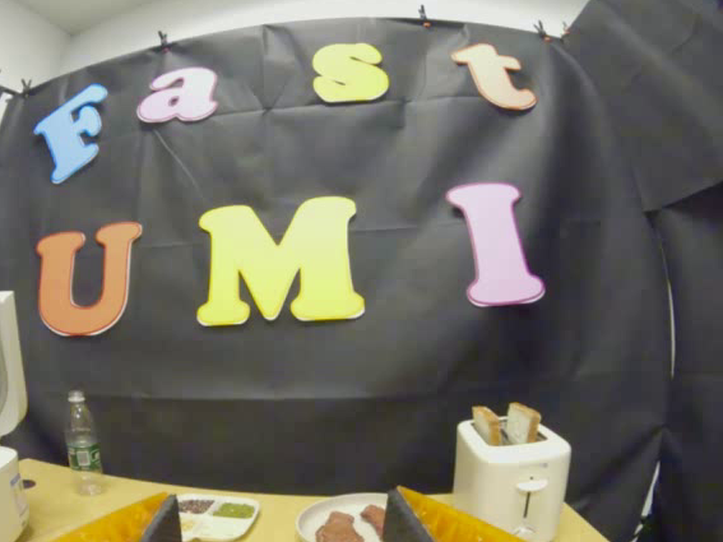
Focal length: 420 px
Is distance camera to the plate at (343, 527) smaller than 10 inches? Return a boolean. false
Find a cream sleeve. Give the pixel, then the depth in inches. not in the image
